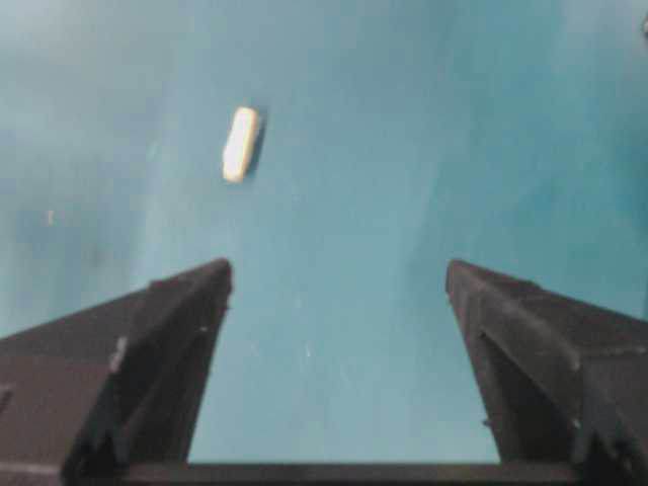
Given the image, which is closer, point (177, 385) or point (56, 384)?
point (56, 384)

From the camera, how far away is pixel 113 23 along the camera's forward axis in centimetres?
26.4

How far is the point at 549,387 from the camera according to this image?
0.098m

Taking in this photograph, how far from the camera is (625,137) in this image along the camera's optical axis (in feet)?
0.864

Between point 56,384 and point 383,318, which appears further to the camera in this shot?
point 383,318

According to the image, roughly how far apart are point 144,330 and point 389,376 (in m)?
0.170

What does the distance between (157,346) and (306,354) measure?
0.507 ft

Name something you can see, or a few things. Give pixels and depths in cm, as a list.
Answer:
- rod (241,145): 25.1 cm

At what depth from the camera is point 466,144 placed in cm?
26.3

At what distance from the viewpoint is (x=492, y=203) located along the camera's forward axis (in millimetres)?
262

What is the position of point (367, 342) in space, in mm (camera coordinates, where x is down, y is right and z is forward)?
(36, 19, 261)

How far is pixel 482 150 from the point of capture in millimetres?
263

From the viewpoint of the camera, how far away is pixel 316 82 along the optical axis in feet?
0.863

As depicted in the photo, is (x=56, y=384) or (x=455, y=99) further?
(x=455, y=99)

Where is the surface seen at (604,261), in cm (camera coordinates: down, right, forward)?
(0.4, 11.3, 26.2)

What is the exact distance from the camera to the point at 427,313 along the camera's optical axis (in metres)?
0.262

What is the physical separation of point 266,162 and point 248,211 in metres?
0.021

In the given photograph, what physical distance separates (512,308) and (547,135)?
0.563 ft
